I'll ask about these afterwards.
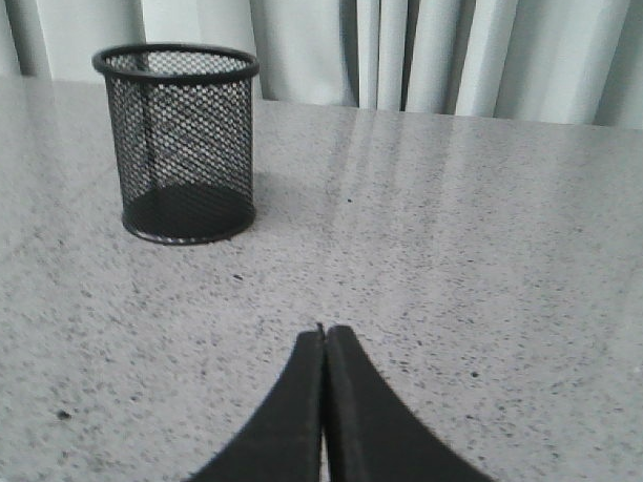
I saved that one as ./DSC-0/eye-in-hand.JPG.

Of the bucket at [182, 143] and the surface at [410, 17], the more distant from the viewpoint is the surface at [410, 17].
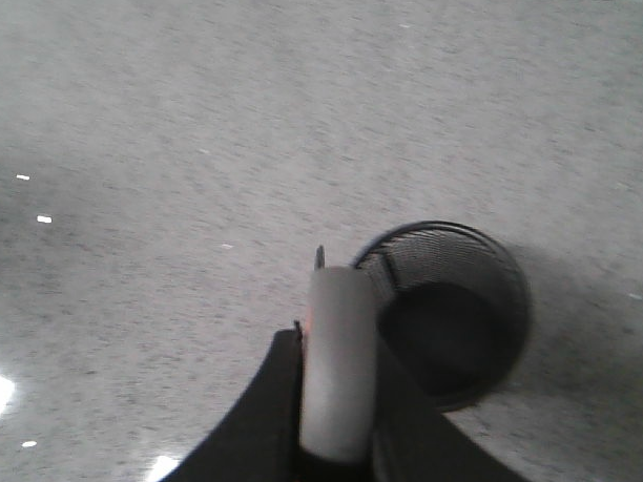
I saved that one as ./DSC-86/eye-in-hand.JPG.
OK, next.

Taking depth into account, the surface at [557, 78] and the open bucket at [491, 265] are 19.5cm apart.
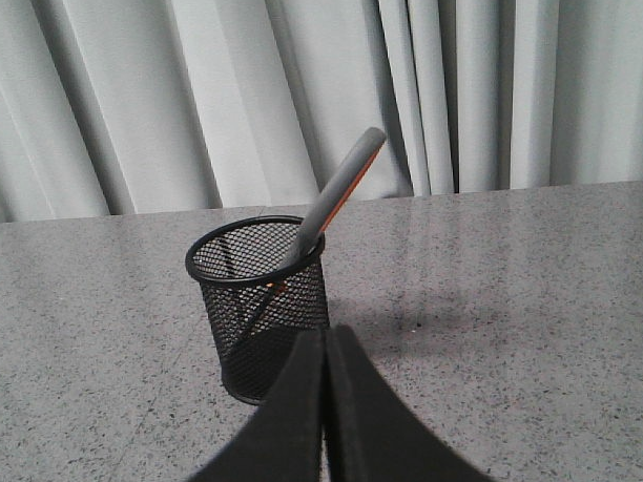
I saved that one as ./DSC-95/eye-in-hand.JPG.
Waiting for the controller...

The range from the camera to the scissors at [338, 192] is 28.2cm.
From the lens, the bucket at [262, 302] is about 29.6cm away.
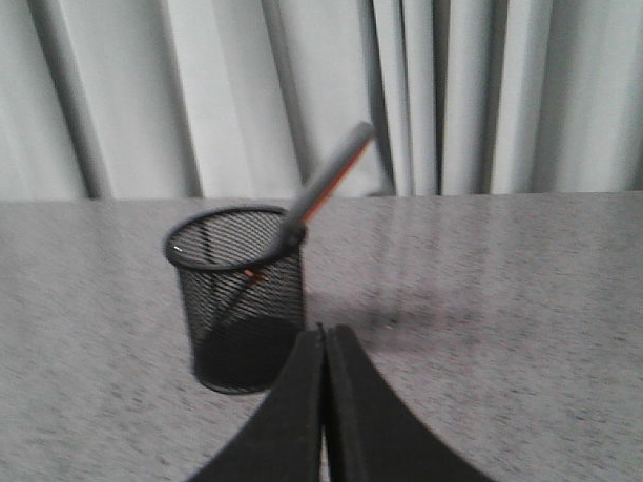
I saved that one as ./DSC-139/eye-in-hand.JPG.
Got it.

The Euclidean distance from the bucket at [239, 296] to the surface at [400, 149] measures 36.3cm.
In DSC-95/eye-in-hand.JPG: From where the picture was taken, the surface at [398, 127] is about 61.2cm away.
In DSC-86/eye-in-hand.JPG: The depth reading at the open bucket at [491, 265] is 27.0cm.
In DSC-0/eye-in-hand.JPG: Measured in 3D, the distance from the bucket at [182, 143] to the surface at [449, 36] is 39.9cm.
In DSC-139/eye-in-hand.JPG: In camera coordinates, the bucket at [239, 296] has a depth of 29.5cm.
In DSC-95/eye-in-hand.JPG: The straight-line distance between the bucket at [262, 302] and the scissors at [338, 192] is 7.7cm.
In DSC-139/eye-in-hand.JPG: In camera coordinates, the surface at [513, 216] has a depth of 53.4cm.
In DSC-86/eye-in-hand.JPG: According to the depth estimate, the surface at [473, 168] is 37.0cm from the camera.
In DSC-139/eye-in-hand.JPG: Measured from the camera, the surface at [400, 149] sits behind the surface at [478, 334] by 23.3cm.
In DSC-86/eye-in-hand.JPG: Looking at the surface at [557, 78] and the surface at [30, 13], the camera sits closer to the surface at [557, 78].
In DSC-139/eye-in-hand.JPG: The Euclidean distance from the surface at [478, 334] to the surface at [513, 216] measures 21.0cm.
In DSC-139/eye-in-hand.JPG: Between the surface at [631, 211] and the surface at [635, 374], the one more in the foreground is the surface at [635, 374].
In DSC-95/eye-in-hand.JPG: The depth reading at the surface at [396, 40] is 54.3cm.
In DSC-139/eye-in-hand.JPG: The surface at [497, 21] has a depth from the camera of 54.1cm.
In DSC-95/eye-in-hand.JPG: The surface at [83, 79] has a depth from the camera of 63.2cm.
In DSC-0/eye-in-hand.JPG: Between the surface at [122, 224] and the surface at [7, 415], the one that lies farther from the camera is the surface at [122, 224].
